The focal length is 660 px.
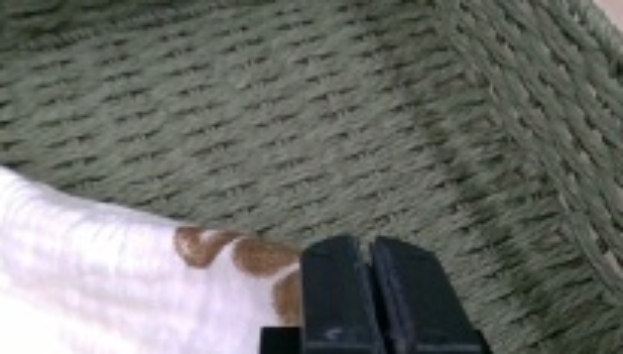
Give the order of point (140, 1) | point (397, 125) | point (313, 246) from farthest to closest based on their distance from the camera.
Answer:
point (140, 1)
point (397, 125)
point (313, 246)

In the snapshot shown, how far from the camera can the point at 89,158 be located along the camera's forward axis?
0.249 meters

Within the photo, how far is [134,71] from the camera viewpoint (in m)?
0.278

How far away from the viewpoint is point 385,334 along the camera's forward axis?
3.30 inches

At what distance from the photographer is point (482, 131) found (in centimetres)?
26.8

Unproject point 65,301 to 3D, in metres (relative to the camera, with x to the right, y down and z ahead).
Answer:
(-0.071, 0.036, 0.184)

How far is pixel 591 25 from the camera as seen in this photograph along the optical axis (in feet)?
0.696

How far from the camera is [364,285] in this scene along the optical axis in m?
0.091

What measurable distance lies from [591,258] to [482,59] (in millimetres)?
92

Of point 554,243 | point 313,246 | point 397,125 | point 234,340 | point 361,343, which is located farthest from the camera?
point 397,125

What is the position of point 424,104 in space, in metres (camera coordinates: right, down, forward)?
(0.046, -0.029, 0.275)

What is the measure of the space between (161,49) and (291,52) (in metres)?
0.056

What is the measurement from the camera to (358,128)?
0.266m

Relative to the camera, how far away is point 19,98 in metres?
0.265

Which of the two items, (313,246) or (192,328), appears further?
(192,328)

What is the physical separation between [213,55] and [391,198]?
101 mm

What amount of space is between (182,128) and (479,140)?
117 mm

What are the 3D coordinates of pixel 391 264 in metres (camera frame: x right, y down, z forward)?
(0.012, 0.013, 0.096)

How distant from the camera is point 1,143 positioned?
0.825 ft

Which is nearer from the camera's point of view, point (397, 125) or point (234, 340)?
point (234, 340)

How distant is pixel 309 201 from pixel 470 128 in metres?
0.075

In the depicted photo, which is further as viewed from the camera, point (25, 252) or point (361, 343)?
point (25, 252)
